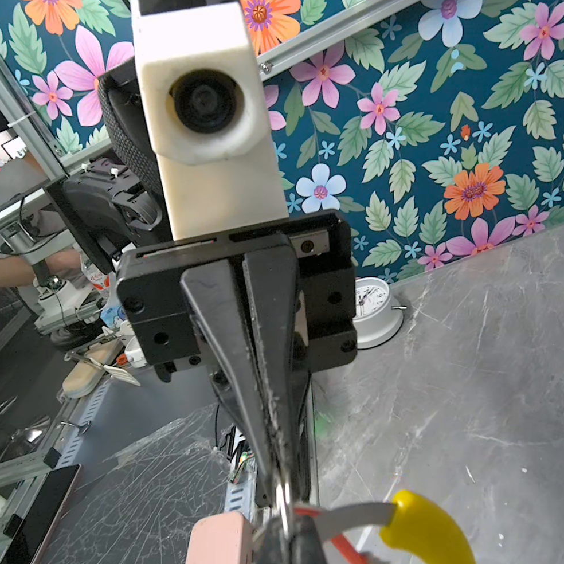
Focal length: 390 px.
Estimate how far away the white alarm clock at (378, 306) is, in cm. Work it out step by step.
Real size: about 10.6 cm
Opposite edges: (376, 345), (380, 279)
Size in the image = sqrt((380 - 376)^2 + (345 - 279)^2) = 66 px
Depth = focal length * real size / size in the image = 390 * 10.6 / 66 = 62.6 cm
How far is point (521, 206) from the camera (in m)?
0.701
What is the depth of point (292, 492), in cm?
10.2
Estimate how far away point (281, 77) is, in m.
0.597
